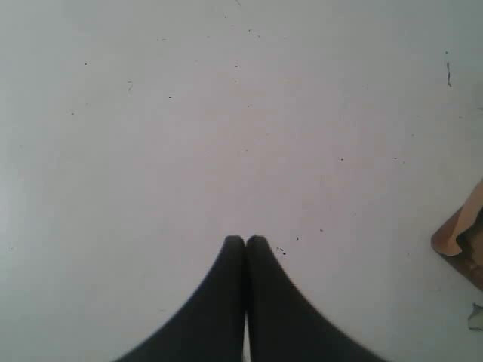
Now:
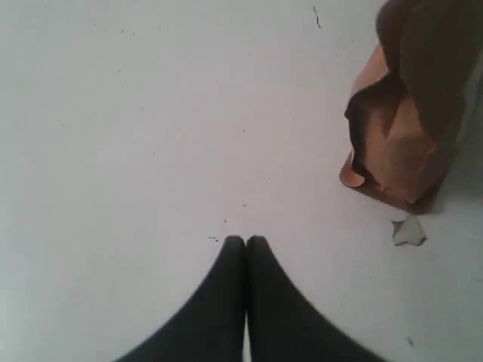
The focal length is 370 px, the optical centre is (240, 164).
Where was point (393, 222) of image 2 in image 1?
[474, 304]
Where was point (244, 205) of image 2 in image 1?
[321, 230]
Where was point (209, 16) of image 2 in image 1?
[337, 38]
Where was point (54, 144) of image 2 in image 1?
[156, 107]
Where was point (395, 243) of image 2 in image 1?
[469, 327]
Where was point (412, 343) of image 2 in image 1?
out of view
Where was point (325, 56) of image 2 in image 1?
[447, 115]
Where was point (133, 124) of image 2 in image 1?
[234, 114]
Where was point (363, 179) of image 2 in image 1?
[460, 250]
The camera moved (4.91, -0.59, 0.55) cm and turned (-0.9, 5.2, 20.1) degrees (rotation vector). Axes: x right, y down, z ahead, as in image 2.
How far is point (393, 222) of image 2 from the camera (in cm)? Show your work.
In image 1: (474, 304)
Lens distortion: small
With the camera's turn undone = (474, 304) rotated by (0.9, -5.2, -20.1) degrees = (459, 212)
Disparity in x = 459 − 393 = 66 px
Pixels from centre = 459 − 240 = 219 px
Depth = (focal length × move right − pixels from centre × move ahead) / disparity = (370 × 4.91 − 219 × 0.55) / 66 = (1816.7 − 120.45) / 66 = 1696.25 / 66 = 25.7 cm
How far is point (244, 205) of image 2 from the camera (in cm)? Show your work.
In image 1: (321, 230)
Lens distortion: small
With the camera's turn undone = (321, 230) rotated by (0.9, -5.2, -20.1) degrees = (303, 198)
Disparity in x = 303 − 244 = 59 px
Pixels from centre = 303 − 240 = 63 px
Depth = (focal length × move right − pixels from centre × move ahead) / disparity = (370 × 4.91 − 63 × 0.55) / 59 = (1816.7 − 34.65) / 59 = 1782.05 / 59 = 30.2 cm
